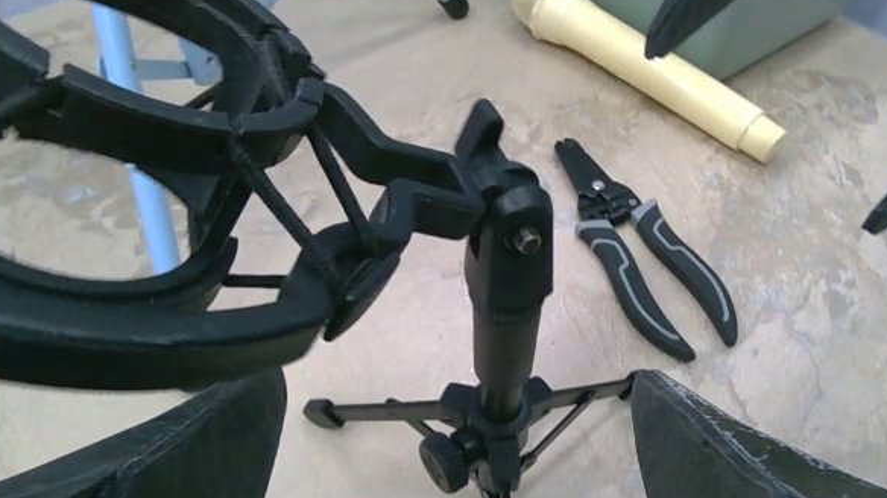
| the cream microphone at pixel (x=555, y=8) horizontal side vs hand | right |
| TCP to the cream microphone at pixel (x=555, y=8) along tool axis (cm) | 40 |
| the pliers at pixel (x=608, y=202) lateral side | right |
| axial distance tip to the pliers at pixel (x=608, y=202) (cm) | 22 |
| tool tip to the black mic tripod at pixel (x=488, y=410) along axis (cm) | 3 |
